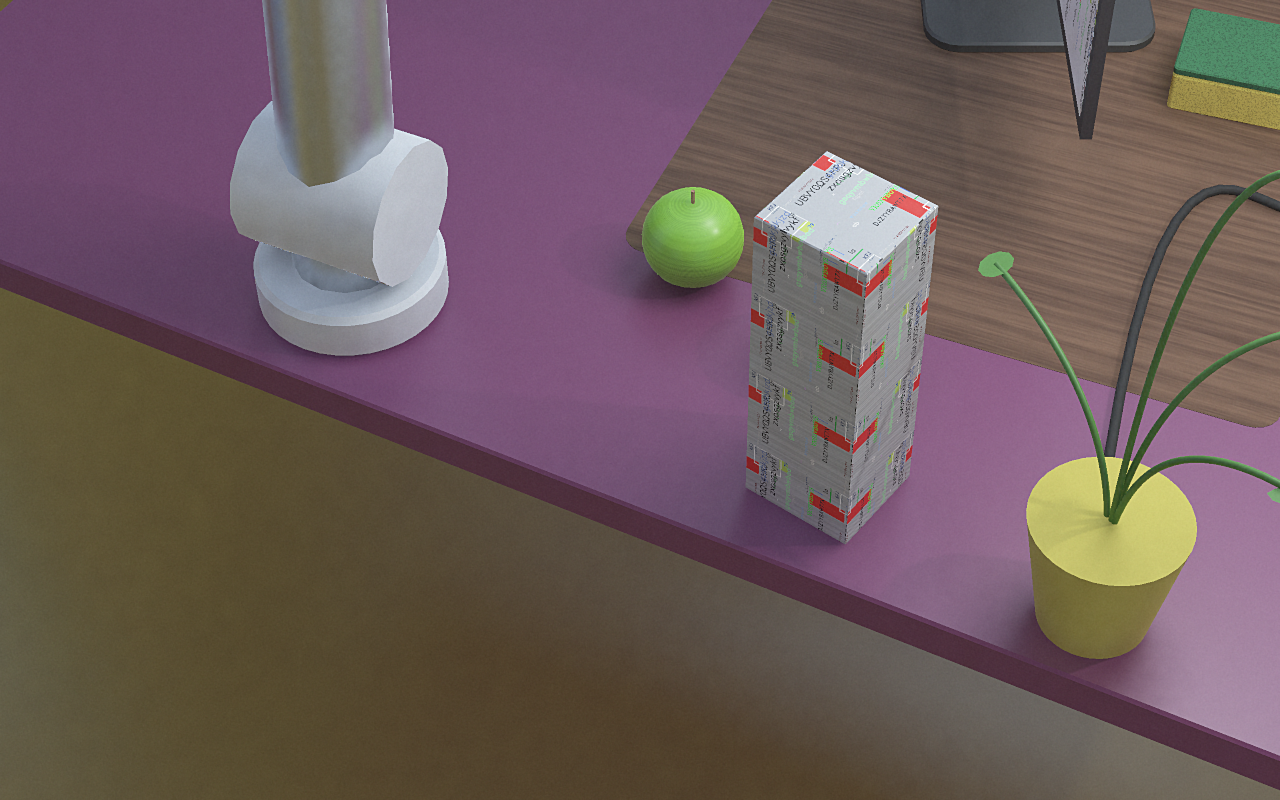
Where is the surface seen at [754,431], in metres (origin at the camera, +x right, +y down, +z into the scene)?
(0.068, 0.019, 1.405)

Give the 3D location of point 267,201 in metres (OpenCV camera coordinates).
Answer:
(-0.232, -0.124, 1.471)

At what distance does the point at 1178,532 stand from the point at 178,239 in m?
0.705

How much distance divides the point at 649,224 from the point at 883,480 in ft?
0.811

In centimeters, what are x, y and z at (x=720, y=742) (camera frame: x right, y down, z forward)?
(7.1, 30.4, 209.6)

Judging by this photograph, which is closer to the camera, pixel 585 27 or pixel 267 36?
pixel 267 36

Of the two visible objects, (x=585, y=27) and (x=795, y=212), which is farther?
(x=585, y=27)

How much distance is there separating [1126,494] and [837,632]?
905mm

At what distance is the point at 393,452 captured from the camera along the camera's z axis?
7.664 ft

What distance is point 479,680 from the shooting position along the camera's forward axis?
214.5 cm

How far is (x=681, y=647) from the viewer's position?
7.112 ft

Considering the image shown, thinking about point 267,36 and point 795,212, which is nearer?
point 795,212

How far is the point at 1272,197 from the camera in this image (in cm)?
162.1

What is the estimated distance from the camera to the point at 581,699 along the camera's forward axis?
6.986 feet

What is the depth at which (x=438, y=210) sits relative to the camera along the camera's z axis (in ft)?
5.002

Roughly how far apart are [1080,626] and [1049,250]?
34.5 cm

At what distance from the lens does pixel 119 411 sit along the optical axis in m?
2.378

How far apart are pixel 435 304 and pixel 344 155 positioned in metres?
0.140

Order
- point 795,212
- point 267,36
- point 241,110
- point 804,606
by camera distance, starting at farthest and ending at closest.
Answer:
point 804,606
point 241,110
point 267,36
point 795,212

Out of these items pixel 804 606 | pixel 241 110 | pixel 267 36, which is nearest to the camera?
pixel 267 36

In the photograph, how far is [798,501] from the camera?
4.658 feet

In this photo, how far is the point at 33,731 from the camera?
2.113 m

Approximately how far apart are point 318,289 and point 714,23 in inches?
16.22
